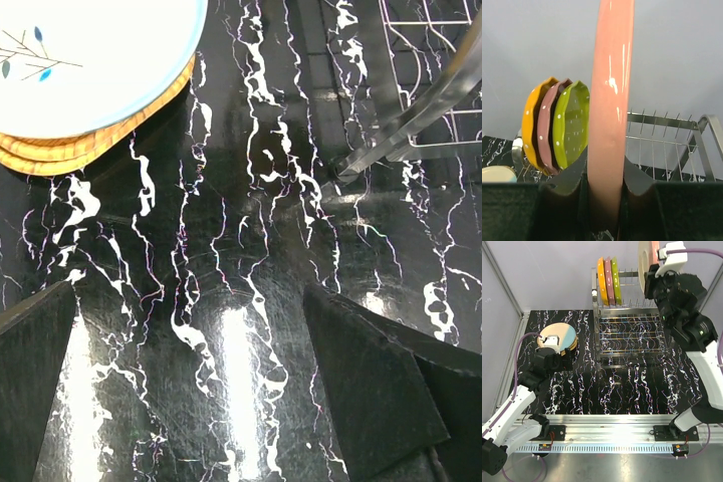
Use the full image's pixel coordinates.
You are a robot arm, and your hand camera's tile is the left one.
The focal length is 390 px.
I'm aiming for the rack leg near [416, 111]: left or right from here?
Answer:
Right!
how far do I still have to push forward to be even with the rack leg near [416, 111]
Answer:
About 13.6cm.
